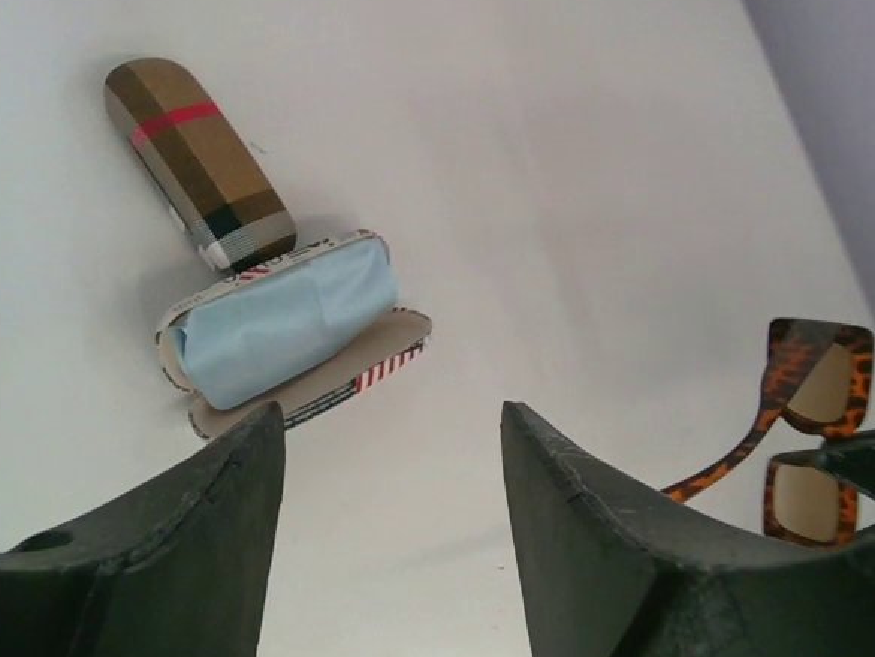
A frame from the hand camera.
depth of the closed plaid case: 39.2 centimeters
estimated width of the closed plaid case: 6.1 centimeters
the light blue cloth z distance from camera: 39.9 centimeters
object length the light blue cloth: 14.1 centimeters
real length of the closed plaid case: 15.0 centimeters
